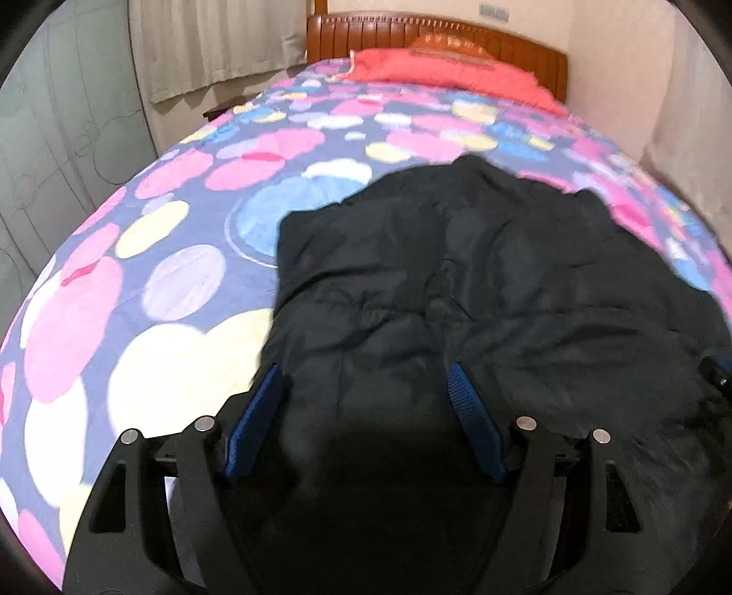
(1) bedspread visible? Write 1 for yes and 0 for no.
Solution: 1
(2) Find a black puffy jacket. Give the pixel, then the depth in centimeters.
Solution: (480, 283), 16 cm
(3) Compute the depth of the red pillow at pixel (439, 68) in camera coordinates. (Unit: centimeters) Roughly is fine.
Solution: 82
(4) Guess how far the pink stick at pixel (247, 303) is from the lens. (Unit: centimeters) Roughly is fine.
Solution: Not visible.
